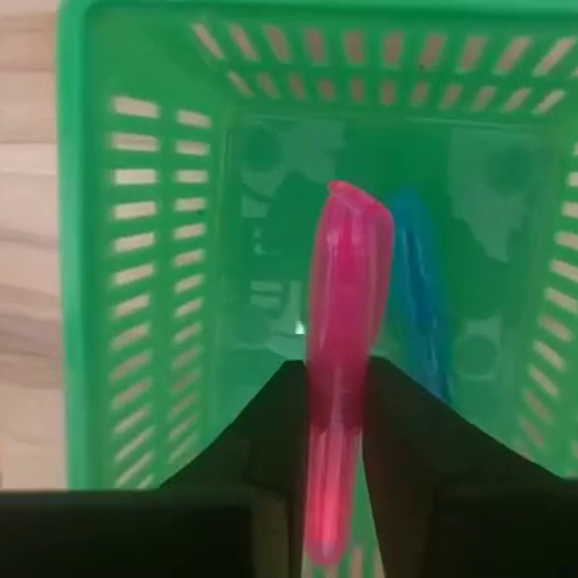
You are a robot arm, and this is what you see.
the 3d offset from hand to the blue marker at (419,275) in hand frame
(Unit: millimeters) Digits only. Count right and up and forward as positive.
[26, 11, 37]

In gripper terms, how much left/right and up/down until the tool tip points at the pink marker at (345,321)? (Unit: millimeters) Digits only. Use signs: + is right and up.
[1, 16]

